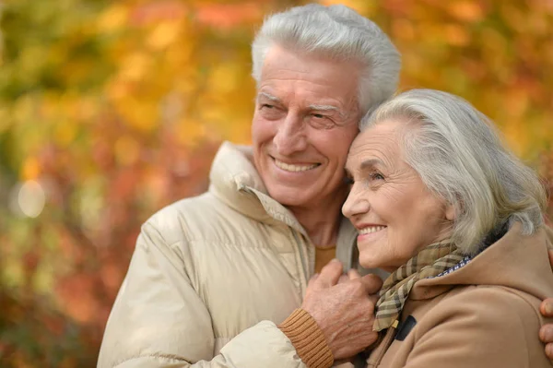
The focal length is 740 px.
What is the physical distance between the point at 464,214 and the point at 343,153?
68 centimetres

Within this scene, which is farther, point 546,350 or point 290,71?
point 290,71

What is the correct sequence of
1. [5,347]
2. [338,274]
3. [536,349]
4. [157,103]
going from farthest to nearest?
[157,103] → [5,347] → [338,274] → [536,349]

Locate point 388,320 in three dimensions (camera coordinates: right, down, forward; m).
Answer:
(0.40, 0.48, 2.61)

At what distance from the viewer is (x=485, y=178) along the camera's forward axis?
2531 mm

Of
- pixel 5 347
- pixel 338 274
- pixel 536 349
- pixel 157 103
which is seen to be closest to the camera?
pixel 536 349

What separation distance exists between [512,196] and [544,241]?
187mm

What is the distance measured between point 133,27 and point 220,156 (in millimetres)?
2554

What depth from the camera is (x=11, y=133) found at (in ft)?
22.3

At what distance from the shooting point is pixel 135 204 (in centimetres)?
562

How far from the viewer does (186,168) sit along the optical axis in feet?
17.8

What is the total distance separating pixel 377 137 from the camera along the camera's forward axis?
109 inches

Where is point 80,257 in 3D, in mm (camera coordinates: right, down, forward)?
(-1437, 541, 5414)

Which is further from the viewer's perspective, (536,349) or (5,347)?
(5,347)

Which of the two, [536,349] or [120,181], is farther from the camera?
[120,181]

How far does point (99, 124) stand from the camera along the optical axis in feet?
18.6

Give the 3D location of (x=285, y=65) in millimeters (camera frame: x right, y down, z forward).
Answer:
(35, -478, 2990)

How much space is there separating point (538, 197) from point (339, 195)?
0.85 m

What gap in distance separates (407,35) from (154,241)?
2.72m

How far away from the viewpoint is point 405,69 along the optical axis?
16.9 feet

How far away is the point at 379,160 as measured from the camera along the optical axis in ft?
8.87

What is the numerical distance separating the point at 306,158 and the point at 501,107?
2.67 meters

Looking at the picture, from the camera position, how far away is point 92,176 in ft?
19.3
